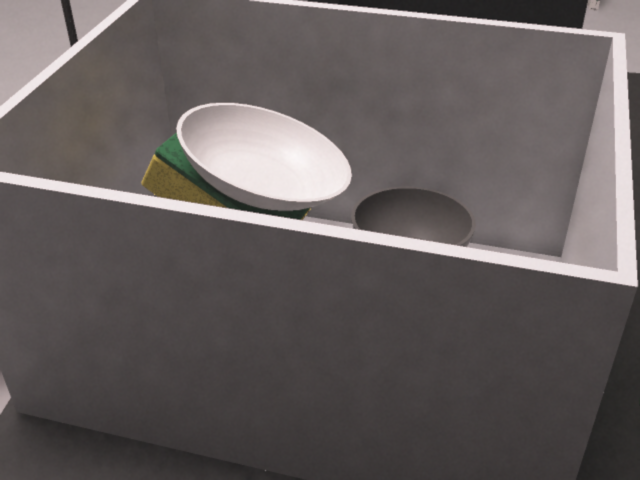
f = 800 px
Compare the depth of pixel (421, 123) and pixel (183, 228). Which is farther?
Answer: Pixel (421, 123).
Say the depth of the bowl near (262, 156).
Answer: About 60.5cm.
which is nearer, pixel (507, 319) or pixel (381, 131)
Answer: Pixel (507, 319).
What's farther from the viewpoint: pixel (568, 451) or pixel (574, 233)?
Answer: Pixel (574, 233).
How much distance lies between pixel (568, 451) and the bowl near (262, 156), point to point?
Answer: About 30.0cm.
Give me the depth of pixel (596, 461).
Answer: About 56.8cm.
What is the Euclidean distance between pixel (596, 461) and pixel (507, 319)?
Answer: About 21.2cm.
